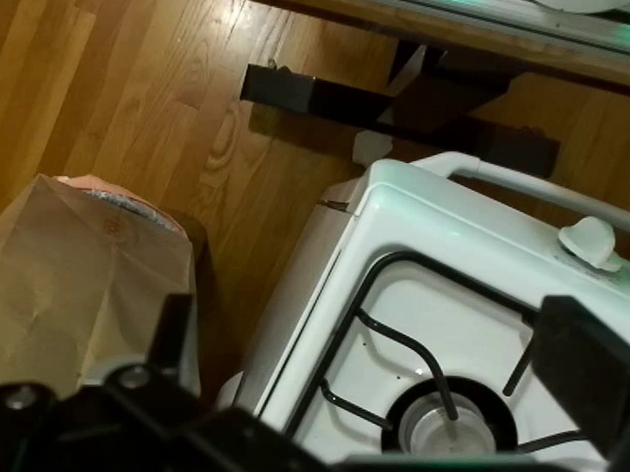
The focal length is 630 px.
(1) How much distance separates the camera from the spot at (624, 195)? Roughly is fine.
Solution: ~5 feet
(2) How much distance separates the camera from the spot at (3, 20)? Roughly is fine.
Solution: ~5 feet
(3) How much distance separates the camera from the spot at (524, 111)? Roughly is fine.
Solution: ~5 feet
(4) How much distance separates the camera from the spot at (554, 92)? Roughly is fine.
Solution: ~5 feet
